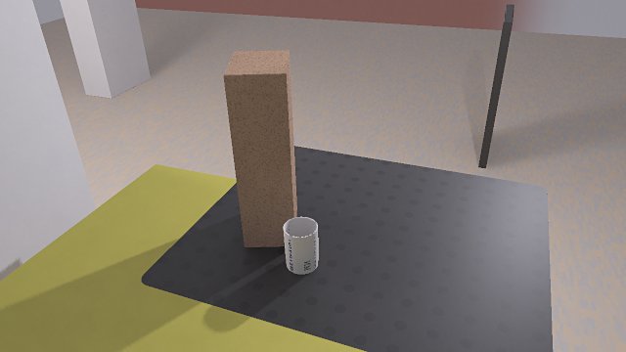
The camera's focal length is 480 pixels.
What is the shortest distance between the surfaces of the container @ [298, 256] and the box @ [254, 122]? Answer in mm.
13 millimetres.

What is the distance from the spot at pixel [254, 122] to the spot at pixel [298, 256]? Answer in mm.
161 millimetres.

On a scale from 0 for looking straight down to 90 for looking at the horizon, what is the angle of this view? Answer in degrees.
59 deg.

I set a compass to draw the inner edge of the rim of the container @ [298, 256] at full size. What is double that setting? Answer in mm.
38 millimetres.

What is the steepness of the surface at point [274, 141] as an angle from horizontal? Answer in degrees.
90 deg.

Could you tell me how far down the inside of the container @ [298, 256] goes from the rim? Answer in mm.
50 millimetres.

